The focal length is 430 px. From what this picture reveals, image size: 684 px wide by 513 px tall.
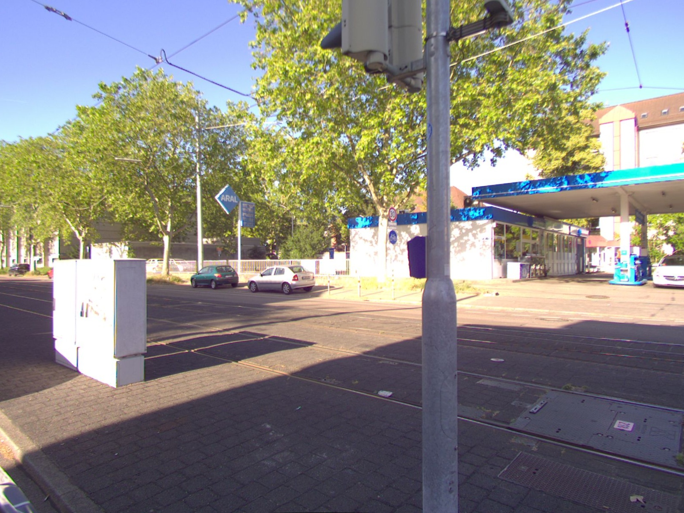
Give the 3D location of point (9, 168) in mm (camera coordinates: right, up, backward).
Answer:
(-33075, 8485, -41008)

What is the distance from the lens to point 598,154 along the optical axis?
1982 inches

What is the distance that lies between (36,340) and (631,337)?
1055cm

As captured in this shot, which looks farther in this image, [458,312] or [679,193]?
[679,193]

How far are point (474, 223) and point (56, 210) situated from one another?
4291 cm

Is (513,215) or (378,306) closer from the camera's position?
(378,306)

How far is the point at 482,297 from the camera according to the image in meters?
17.1

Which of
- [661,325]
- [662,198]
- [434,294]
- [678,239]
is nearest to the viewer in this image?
[661,325]

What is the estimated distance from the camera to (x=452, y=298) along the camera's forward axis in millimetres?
17351

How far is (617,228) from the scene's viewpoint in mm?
50679

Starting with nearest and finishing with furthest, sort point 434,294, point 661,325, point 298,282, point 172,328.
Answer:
point 172,328 < point 661,325 < point 434,294 < point 298,282

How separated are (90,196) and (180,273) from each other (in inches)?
375

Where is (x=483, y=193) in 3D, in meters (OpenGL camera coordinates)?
(7.57, 3.29, -23.12)

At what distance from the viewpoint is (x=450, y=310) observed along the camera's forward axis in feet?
45.6

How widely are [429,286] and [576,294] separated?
5.85 metres

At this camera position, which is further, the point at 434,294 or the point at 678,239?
the point at 678,239

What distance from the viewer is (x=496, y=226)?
906 inches

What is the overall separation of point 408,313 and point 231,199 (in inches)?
859

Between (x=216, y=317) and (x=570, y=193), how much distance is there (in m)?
19.3

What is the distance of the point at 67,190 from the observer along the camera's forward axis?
36.9 metres

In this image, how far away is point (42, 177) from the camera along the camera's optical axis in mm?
38069

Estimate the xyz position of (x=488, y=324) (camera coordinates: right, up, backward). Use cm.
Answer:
(316, -143, -933)

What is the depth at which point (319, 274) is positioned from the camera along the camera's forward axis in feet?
83.4
